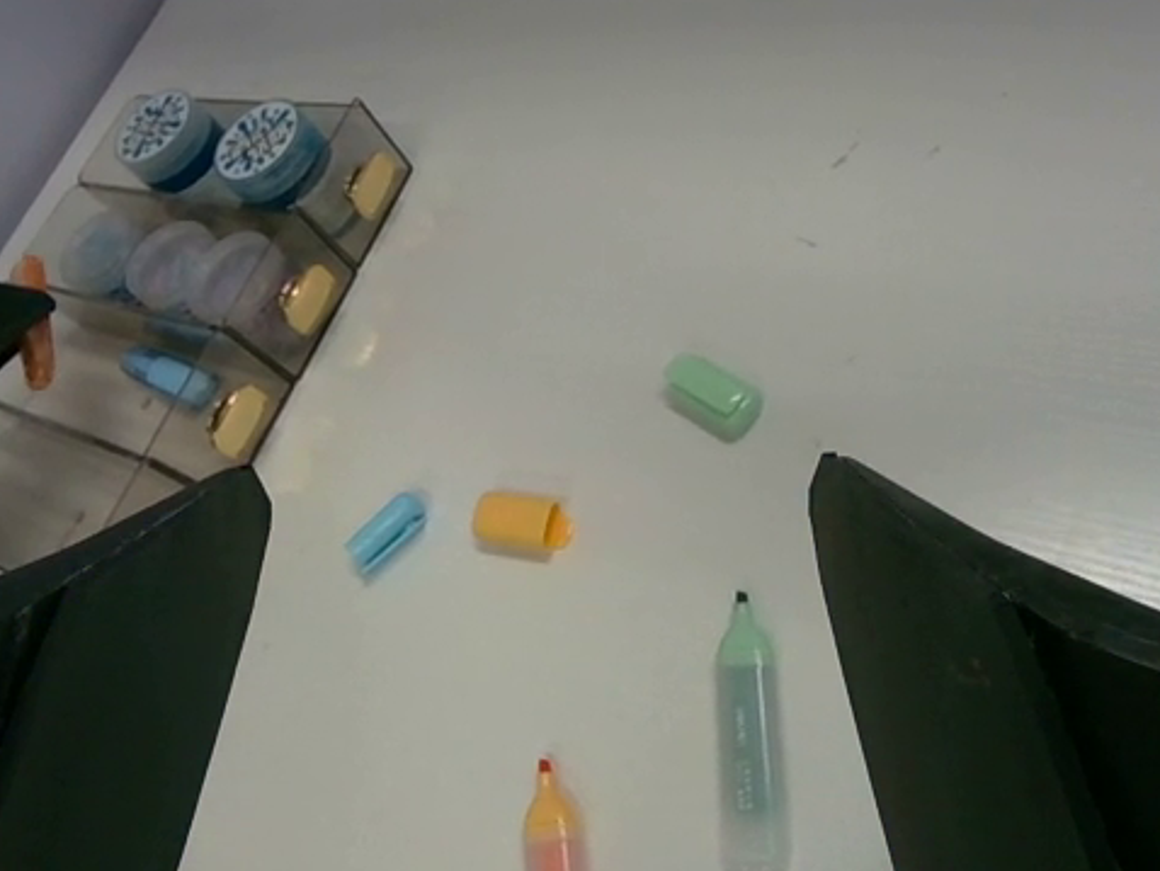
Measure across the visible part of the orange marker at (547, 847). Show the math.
Physical span: about 2.3 cm
Opposite edges: (526, 850), (584, 844)
Span in the image = sqrt((584 - 526)^2 + (850 - 844)^2) = 58 px
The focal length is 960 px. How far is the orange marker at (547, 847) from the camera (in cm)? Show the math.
Depth = focal length * physical span / span in the image = 960 * 2.3 / 58 = 38.1 cm
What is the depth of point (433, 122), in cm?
62.7
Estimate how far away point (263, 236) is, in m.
0.557
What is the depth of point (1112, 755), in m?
0.067
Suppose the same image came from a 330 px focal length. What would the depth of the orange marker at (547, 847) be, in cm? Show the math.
Depth = focal length * physical span / span in the image = 330 * 2.3 / 58 = 13.1 cm
